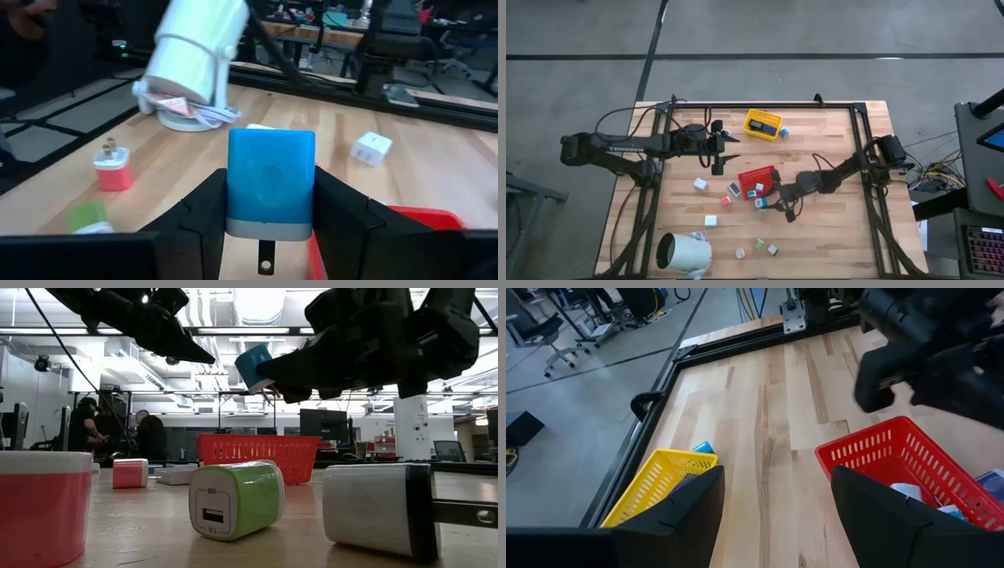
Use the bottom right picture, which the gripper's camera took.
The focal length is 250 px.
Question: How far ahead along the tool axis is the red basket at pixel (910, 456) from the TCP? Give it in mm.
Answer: 157 mm

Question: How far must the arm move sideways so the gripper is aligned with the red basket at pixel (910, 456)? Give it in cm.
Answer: 16.1 cm to the right

